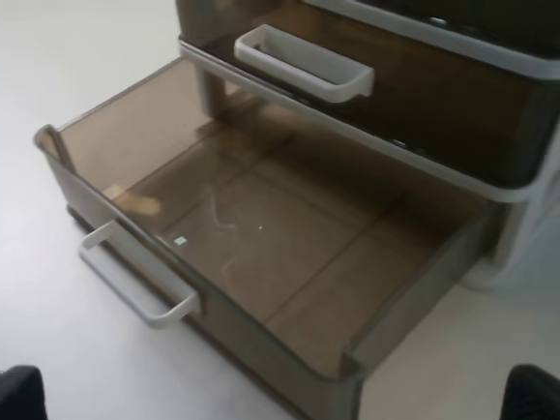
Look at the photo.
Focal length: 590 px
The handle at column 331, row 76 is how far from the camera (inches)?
I'd estimate 16.2 inches.
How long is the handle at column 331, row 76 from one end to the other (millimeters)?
Maybe 104 millimeters.
